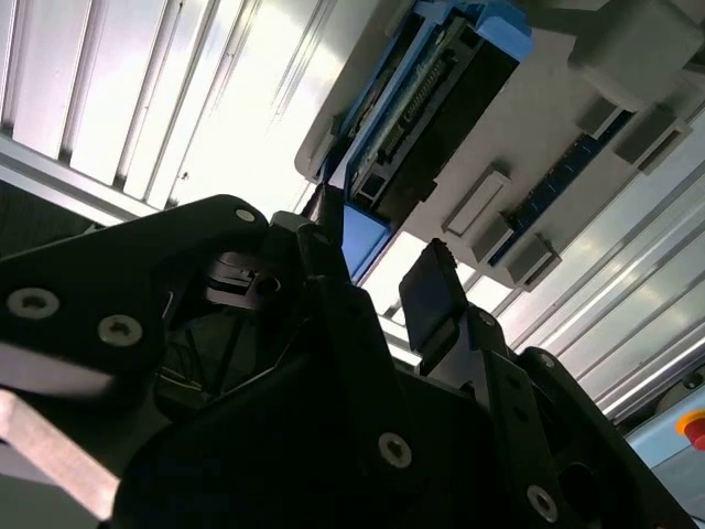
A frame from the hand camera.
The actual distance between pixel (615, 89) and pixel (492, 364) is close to 4.4 inches.
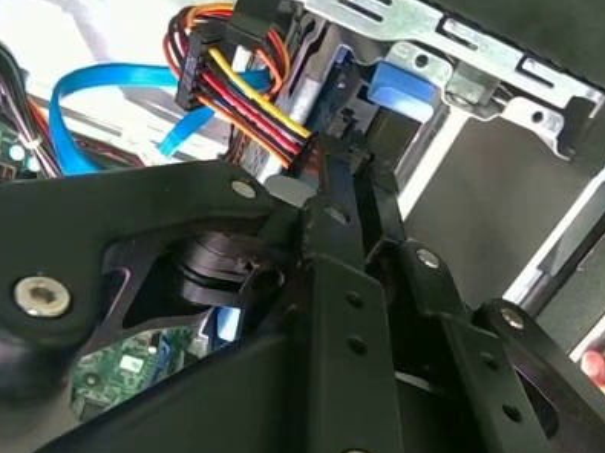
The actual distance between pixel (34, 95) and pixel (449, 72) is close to 9.4 inches.
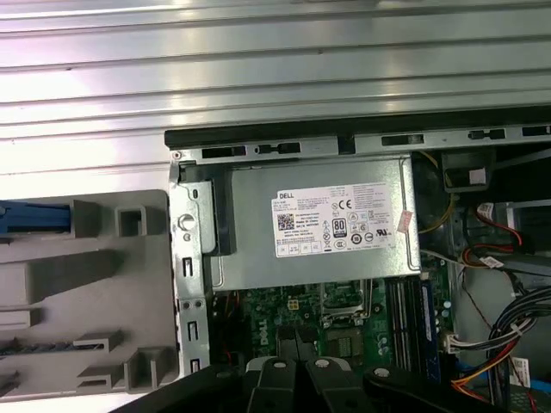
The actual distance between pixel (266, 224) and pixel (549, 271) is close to 8.4 inches.
